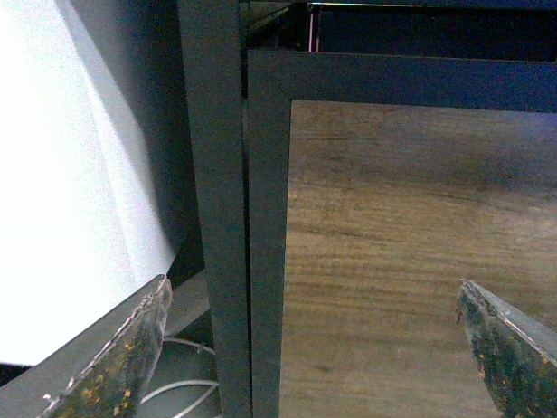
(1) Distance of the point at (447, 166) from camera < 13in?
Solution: Yes
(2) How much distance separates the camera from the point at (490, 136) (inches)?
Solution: 9.2
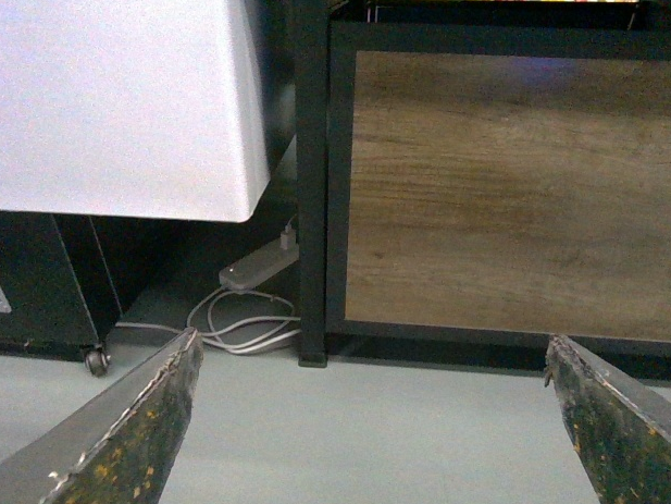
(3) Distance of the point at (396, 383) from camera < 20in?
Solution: No
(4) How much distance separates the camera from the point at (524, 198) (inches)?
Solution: 22.7
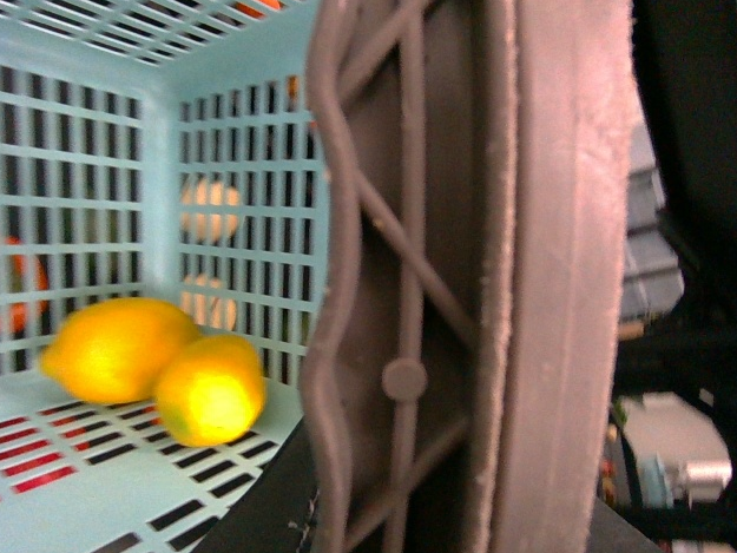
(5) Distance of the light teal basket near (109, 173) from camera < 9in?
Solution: No
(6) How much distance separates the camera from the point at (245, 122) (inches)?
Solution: 11.9
